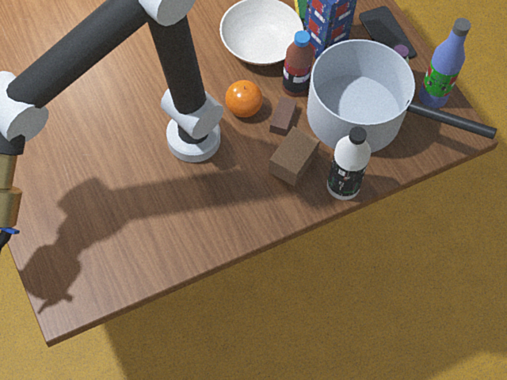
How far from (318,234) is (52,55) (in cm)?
125.6

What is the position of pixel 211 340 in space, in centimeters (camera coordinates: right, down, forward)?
(-11.2, 40.3, 215.6)

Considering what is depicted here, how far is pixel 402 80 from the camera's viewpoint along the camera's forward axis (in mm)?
1606

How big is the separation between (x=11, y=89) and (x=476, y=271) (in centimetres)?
149.6

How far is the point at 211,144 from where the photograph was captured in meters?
1.558

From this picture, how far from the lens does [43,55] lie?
122.1cm

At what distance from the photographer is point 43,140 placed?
1.589 meters

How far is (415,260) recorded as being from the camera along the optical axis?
2287 millimetres

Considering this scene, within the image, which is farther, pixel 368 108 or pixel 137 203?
pixel 368 108

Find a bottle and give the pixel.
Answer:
(348, 165)

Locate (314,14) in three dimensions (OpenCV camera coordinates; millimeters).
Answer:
(123, -351, 1609)

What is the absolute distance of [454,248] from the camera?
7.579ft

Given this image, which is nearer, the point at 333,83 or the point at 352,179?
the point at 352,179

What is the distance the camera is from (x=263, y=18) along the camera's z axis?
5.691 feet

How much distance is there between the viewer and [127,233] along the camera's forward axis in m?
1.502

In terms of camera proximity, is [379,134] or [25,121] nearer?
[25,121]

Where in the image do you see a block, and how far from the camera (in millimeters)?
[283,116], 1604 millimeters

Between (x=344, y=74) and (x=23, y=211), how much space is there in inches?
27.77

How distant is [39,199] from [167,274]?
29.2cm
